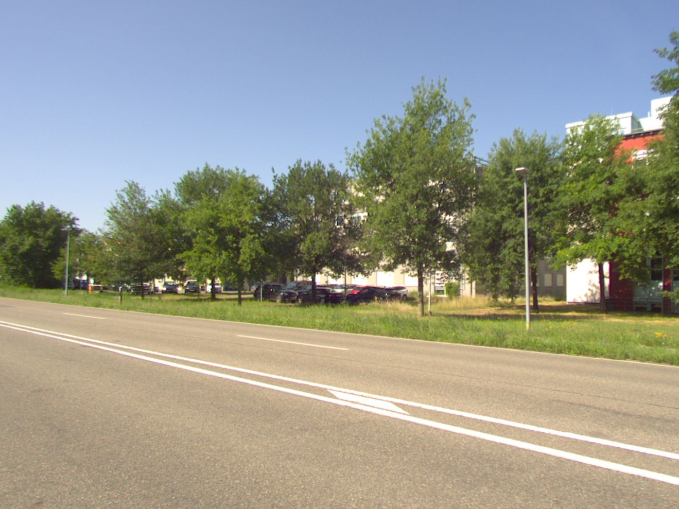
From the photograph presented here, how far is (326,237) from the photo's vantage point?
33.9 meters

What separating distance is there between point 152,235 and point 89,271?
621cm

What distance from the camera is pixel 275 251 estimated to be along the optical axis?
36366 mm

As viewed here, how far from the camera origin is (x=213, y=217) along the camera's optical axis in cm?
3375

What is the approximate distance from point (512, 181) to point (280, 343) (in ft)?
85.4

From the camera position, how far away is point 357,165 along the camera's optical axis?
80.4 ft

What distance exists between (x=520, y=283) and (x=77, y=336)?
26.7 meters

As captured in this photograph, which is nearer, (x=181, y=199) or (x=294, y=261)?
(x=294, y=261)

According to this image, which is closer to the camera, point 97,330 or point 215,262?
point 97,330

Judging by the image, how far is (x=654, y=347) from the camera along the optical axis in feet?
37.0

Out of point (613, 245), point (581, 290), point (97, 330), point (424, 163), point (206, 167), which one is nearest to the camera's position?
point (97, 330)

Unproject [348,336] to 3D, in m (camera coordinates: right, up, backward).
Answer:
(0.27, -2.32, -15.00)

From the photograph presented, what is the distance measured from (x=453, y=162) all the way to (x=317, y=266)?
18.6 m

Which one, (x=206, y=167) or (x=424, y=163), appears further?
(x=206, y=167)

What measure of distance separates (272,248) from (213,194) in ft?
58.0

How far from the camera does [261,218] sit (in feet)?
113

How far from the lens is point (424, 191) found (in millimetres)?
22505

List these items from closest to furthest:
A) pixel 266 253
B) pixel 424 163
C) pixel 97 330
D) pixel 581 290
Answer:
pixel 97 330 < pixel 424 163 < pixel 266 253 < pixel 581 290

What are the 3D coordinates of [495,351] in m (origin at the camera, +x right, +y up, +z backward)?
(3.58, -2.15, -11.47)

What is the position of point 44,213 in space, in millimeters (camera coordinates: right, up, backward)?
(-37662, 5061, -68608)

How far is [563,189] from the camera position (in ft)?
100

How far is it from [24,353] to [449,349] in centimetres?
870

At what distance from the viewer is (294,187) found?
1484 inches
